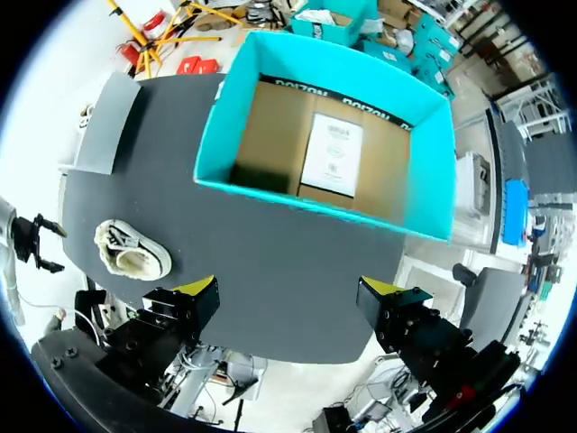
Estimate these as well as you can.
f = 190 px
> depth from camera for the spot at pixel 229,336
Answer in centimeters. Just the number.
37.4
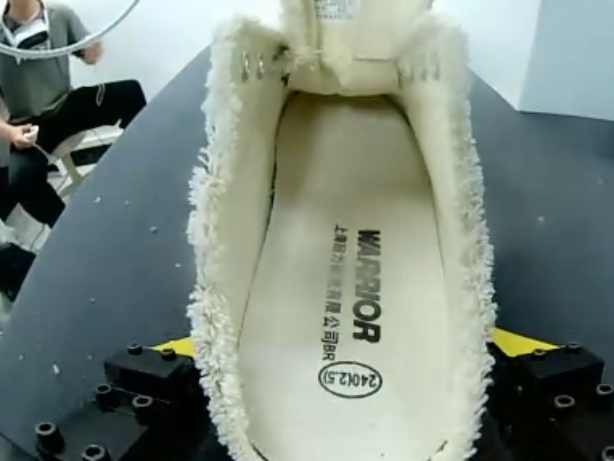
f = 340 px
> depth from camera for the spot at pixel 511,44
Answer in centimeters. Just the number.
23.9
